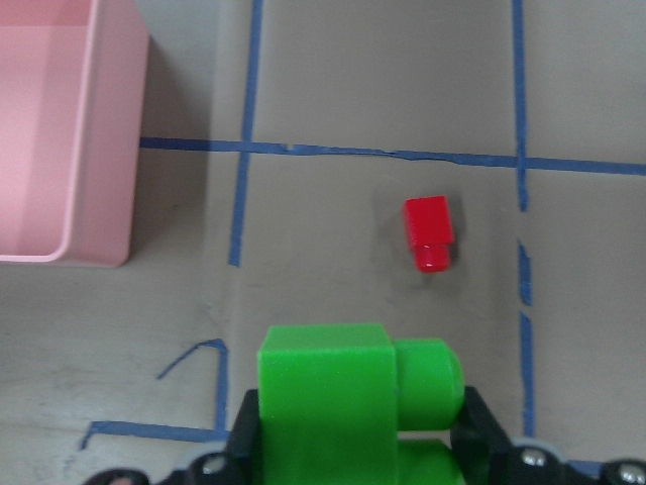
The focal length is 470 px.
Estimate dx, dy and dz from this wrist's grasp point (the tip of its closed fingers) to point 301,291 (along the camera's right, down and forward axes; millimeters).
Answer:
(-31, -17, 227)

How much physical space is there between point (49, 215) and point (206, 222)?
136 mm

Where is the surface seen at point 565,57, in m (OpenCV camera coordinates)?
(0.212, -0.163, 0.413)

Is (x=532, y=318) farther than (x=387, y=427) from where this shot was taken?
Yes

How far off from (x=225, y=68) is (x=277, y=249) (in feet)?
0.563

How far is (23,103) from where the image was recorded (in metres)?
0.421

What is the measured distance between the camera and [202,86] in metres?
0.420

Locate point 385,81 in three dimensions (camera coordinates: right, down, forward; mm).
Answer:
(53, -142, 415)

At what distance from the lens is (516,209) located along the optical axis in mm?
392

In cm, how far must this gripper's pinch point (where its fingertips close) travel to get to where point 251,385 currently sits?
23.4

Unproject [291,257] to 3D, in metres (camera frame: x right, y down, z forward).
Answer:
(-0.028, 0.012, 0.392)

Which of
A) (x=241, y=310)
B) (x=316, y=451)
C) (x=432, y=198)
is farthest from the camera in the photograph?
(x=241, y=310)

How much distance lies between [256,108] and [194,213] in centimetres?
10.8

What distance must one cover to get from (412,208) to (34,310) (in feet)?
1.060

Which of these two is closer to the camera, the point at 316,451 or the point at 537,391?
the point at 316,451

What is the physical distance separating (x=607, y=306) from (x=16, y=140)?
0.521 metres

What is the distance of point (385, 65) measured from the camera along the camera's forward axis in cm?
41.7

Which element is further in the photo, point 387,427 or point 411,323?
point 411,323

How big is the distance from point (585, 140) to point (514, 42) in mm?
107

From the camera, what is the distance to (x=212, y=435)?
37.0 centimetres

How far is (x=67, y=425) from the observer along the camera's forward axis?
0.376 meters

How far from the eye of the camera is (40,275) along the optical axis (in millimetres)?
397

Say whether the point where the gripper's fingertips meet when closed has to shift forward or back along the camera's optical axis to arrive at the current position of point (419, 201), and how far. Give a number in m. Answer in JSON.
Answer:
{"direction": "forward", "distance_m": 0.203}

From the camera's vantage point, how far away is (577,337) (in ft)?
1.221

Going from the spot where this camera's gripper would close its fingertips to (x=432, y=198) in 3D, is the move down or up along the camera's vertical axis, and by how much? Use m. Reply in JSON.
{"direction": "up", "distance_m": 0.092}

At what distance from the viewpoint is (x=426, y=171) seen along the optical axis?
0.400 m

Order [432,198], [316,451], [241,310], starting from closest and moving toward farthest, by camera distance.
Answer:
[316,451], [432,198], [241,310]
